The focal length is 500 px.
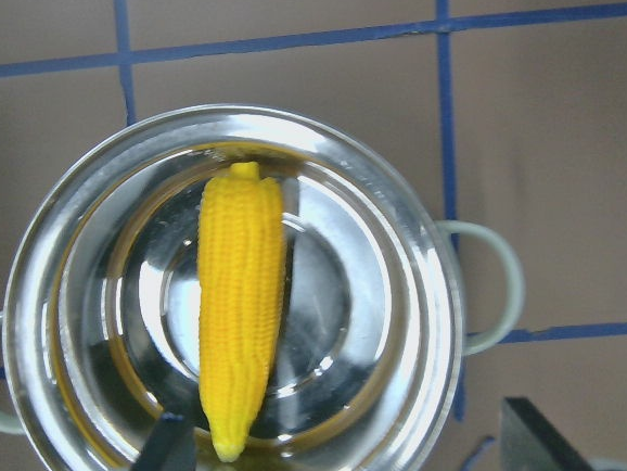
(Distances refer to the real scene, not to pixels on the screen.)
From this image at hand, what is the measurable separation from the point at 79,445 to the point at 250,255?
0.138 meters

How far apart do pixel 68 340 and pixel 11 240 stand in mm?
146

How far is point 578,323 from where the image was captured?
1.258ft

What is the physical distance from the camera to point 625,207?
37.7 centimetres

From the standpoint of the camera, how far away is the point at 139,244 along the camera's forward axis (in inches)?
13.14

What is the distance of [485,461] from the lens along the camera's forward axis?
1.293ft

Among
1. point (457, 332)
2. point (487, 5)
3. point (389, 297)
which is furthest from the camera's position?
point (487, 5)

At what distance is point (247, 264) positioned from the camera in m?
0.297

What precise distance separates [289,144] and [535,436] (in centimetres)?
19.2

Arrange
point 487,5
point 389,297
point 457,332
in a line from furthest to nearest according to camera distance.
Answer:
point 487,5 > point 389,297 > point 457,332

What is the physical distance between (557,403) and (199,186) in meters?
0.312

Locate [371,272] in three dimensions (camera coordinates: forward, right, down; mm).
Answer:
(344, 39, 25)

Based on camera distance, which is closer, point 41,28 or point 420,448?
point 420,448

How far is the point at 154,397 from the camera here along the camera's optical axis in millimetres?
336

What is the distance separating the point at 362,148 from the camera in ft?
0.887

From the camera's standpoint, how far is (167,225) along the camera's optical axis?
34.0 cm

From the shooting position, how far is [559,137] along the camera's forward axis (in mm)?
375

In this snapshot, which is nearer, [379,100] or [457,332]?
[457,332]

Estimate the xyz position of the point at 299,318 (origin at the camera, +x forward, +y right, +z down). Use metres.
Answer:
(0.359, -0.010, 0.059)

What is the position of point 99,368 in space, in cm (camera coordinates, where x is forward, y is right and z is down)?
(31.0, -13.2, 8.2)

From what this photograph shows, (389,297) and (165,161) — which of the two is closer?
(165,161)

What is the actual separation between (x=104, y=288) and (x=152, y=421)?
9.1 centimetres

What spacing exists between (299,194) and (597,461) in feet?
1.009
